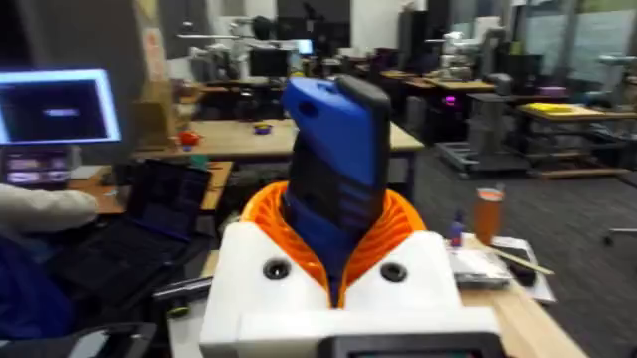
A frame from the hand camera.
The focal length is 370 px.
In the real scene, the surface at column 52, row 265 and the surface at column 394, row 50 are separated by 7.60 meters, point to point.
Looking at the surface at column 249, row 178 and the surface at column 394, row 50, the one further back is the surface at column 394, row 50.
The camera is separated from the surface at column 52, row 265 by 1.00 meters.
The surface at column 588, row 259 lies at roughly 2.81 meters from the camera.
Of the surface at column 30, row 117 and the surface at column 542, row 317, the one sitting further away is the surface at column 30, row 117.
The distance from the camera to the surface at column 465, row 116 is 5.64 meters.
